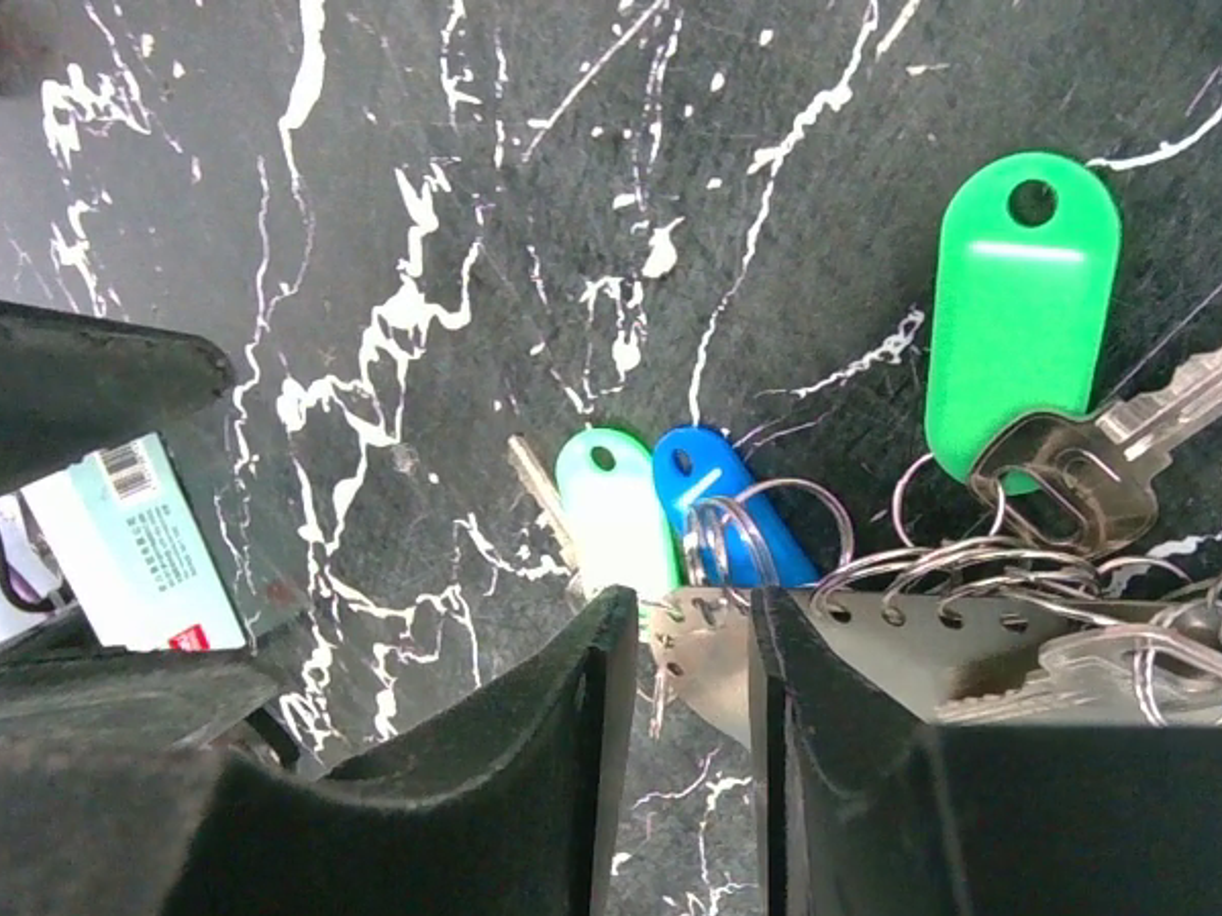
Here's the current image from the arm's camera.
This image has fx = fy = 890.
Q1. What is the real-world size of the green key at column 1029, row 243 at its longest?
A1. I'd say 3.6 cm.

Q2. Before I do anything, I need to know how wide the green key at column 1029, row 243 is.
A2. Close to 2.2 cm.

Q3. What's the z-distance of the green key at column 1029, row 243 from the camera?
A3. I'd estimate 11.3 cm.

